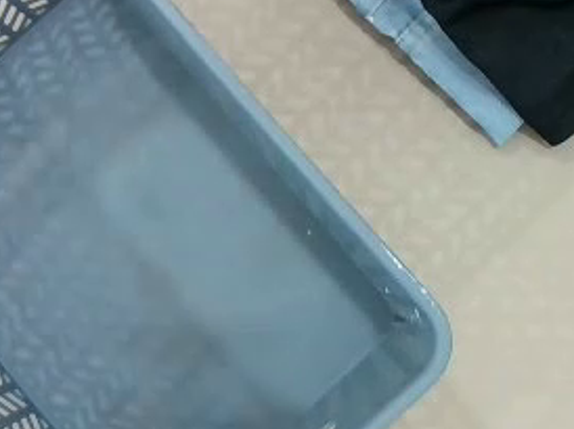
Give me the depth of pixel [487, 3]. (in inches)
around 15.1 in
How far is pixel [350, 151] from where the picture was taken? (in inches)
around 16.9 in
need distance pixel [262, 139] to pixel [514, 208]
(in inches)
around 6.7 in
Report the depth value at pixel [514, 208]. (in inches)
around 16.6 in
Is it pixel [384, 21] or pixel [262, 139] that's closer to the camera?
pixel [262, 139]
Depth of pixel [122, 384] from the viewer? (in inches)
around 16.8 in
